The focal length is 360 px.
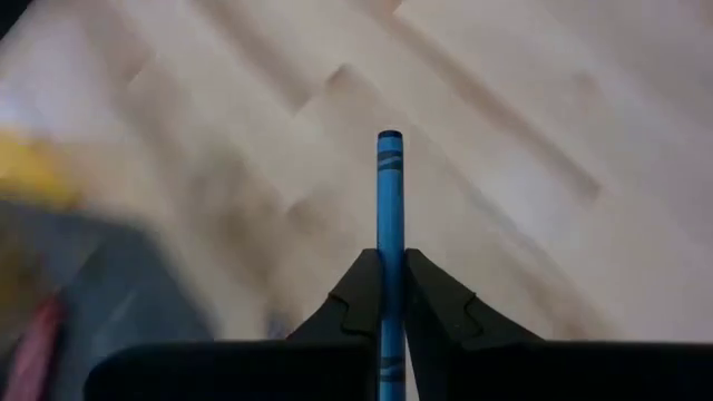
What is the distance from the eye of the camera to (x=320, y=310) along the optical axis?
6.8 cm

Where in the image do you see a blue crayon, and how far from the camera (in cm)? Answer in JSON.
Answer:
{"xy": [389, 212], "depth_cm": 10.1}

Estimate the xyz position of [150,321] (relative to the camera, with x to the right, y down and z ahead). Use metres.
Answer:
(-0.144, 0.081, 0.247)

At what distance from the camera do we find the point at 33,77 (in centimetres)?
32.0

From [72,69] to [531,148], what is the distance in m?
0.367

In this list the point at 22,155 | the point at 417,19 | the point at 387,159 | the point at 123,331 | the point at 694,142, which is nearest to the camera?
the point at 387,159

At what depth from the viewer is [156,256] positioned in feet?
0.829

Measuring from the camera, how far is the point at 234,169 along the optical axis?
0.244m

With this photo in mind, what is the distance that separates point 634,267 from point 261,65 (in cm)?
24.9

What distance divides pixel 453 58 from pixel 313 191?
0.375 ft

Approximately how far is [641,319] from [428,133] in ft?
0.452

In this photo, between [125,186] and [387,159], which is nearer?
[387,159]

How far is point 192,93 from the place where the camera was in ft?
0.867

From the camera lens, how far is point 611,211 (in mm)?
175

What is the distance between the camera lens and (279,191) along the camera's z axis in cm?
23.2

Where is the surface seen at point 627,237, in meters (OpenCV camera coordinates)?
(0.129, 0.016, 0.172)

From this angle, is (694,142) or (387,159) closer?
(387,159)

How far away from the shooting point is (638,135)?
17.6 cm
